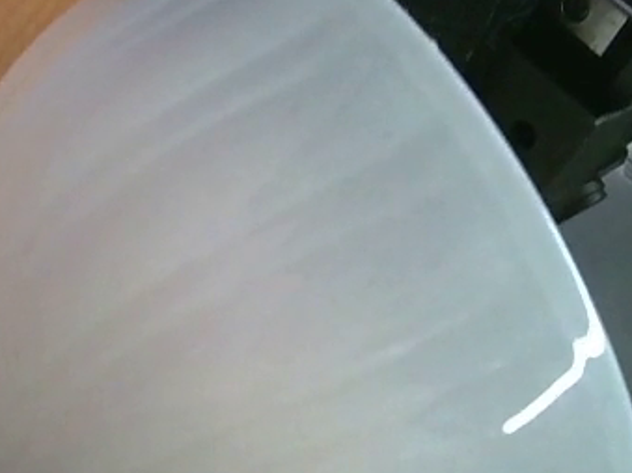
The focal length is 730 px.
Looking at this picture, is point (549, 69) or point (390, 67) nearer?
point (390, 67)

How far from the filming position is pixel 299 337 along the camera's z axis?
6.0 cm

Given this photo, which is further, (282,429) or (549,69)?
(549,69)

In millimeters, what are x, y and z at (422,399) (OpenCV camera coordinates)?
(9, 14, 61)

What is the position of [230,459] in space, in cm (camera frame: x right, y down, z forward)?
(-0.7, 1.9, 6.0)

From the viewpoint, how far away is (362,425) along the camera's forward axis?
6.0 cm

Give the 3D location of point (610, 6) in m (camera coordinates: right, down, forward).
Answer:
(0.053, -0.041, 0.142)

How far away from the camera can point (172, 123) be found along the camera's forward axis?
0.218 ft

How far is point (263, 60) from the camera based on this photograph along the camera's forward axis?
0.068 metres

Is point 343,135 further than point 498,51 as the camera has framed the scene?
No

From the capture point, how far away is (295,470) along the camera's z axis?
2.36 inches

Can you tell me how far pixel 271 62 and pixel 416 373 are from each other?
3.0 cm

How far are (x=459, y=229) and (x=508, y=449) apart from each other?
0.019 meters

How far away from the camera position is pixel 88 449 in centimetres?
6.4

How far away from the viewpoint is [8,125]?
0.251ft

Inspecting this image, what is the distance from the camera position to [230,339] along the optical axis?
0.199ft

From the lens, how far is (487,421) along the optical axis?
62 millimetres

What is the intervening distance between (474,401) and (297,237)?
2.0 centimetres

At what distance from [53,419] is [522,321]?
4.3 centimetres

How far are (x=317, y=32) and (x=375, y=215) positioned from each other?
19 mm

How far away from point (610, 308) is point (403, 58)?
64.6 cm
